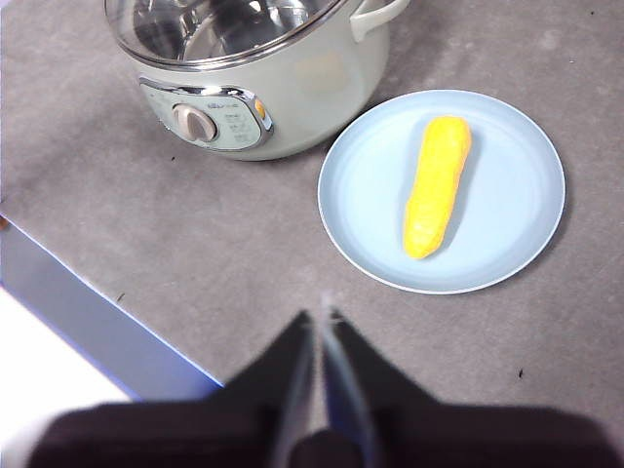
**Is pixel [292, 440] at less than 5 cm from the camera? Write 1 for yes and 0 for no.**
0

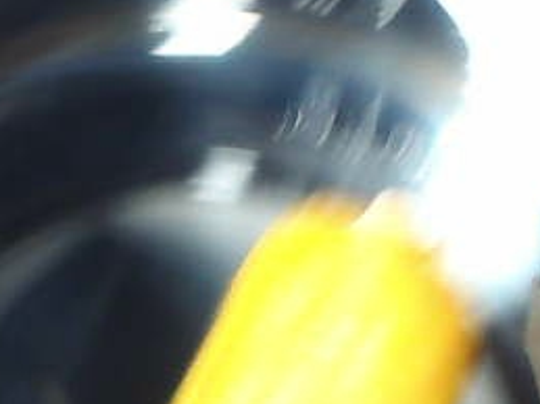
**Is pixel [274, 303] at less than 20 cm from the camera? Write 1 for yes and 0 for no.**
1

